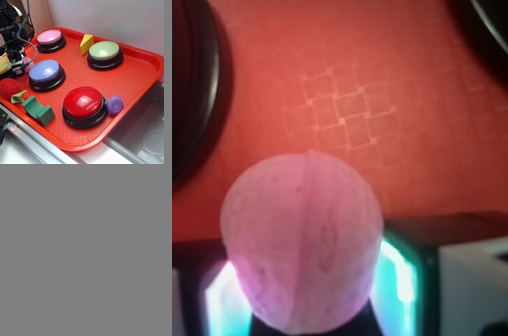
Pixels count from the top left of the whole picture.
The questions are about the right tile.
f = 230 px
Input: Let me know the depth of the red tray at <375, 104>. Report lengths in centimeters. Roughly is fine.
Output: Approximately 7 cm
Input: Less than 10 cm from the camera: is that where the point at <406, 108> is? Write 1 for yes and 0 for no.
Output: 1
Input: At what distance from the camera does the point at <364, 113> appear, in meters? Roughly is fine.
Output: Approximately 0.07 m
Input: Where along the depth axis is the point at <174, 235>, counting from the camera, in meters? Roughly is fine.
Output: Approximately 0.07 m
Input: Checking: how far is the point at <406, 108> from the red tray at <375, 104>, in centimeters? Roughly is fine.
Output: Approximately 1 cm
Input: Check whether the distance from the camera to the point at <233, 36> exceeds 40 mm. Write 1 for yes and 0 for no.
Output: 1
